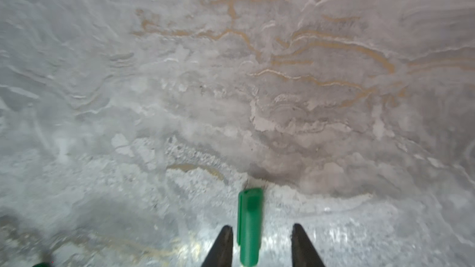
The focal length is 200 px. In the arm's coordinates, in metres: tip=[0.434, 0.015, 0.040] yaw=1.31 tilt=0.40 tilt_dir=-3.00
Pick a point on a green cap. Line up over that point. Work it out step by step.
Green cap: pixel (250, 225)
Where the gripper would land: (271, 209)
Error right in the image ≈ -0.010 m
Error up in the image ≈ -0.005 m
Image right, in the arm's axes = (cos(yaw), sin(yaw)) = (cos(1.31), sin(1.31)) = (0.258, 0.966)
Image up, in the arm's axes = (-sin(yaw), cos(yaw)) = (-0.966, 0.258)
Move = error right × image right + error up × image up = -0.010 × (0.258, 0.966) + (-0.005) × (-0.966, 0.258) = (0.002, -0.011) m
Target = tip + move = (0.434, 0.015) + (0.002, -0.011) = (0.436, 0.004) m
Length of the move = √(0.002² + (-0.011)²) = 0.011 m
Lined up already (within 0.02 m)? 0.011 < 0.02, so yes
